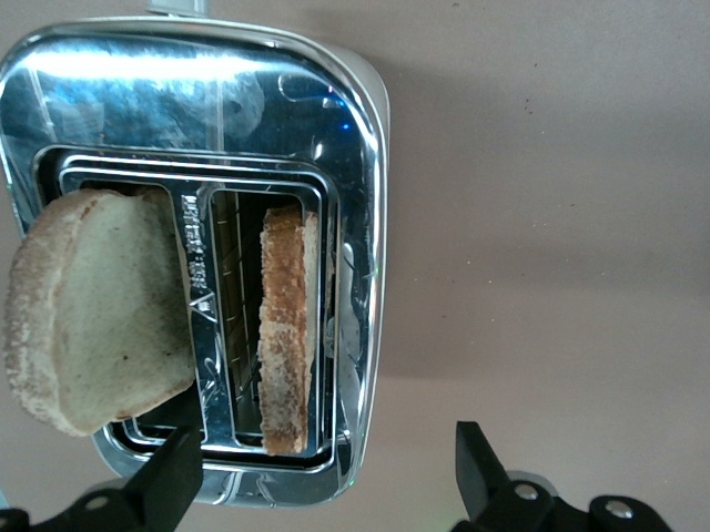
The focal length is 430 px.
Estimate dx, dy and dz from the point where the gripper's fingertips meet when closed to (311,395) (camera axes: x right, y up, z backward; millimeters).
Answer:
(-12, 3, -40)

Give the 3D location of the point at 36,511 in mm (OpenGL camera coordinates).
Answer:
(-424, -317, -563)

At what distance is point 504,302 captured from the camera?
0.384m

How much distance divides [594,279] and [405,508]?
34.9cm

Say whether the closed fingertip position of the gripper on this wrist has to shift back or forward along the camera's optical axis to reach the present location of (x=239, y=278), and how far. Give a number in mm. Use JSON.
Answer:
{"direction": "forward", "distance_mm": 35}

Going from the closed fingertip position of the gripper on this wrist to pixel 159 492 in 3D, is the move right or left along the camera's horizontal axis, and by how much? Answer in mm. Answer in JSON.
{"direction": "left", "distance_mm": 45}

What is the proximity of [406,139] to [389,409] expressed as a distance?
0.895ft

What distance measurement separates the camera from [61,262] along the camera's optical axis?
0.145m

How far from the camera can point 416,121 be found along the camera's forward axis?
0.320 m

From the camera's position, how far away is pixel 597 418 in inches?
17.21

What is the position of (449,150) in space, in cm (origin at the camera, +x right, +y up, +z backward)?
(7.0, 9.2, -32.8)

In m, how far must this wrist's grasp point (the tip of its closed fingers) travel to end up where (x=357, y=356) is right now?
0.041

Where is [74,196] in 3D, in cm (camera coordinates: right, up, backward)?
(-10.4, 2.7, -15.6)

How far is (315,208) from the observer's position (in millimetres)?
164

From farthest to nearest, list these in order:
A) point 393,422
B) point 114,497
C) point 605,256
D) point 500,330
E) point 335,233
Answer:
point 393,422 > point 500,330 > point 605,256 > point 335,233 > point 114,497

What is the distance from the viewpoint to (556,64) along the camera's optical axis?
11.74 inches

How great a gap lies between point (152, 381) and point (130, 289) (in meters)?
0.049

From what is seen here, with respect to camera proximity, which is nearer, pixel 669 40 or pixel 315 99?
pixel 315 99

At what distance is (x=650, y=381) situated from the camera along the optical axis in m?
0.413

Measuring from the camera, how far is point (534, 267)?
1.205 ft

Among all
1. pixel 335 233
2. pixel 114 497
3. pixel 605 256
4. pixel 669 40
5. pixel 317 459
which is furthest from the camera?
pixel 605 256

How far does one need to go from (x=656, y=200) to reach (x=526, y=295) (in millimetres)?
124

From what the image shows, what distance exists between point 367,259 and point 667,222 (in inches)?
11.78

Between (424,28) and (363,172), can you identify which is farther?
(424,28)

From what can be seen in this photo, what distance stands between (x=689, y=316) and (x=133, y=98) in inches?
17.72

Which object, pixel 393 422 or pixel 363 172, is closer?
pixel 363 172

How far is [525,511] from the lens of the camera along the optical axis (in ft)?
0.318
